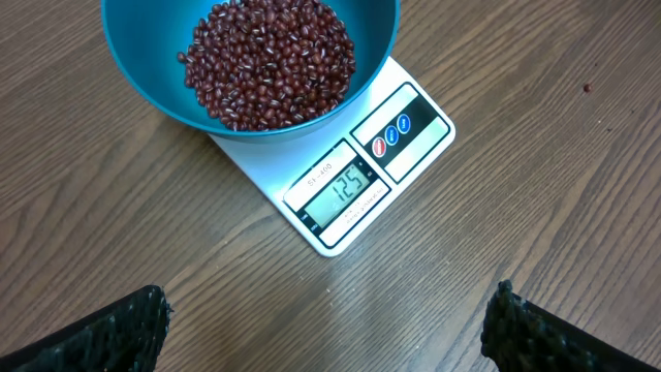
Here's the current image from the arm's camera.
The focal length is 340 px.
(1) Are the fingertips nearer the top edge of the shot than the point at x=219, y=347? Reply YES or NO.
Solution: YES.
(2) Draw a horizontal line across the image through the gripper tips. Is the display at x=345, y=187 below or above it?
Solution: The display at x=345, y=187 appears above the gripper tips in the image.
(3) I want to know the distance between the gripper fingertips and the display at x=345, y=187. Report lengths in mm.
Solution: It's 168 millimeters.
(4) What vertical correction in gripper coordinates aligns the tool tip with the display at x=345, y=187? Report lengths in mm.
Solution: Move the gripper 42 millimeters down.
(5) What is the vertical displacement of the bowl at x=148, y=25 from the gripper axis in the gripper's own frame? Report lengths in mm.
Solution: It's 72 millimeters up.
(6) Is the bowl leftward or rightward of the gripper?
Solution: The answer is left.
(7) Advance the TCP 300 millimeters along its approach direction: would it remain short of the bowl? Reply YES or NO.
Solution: NO.
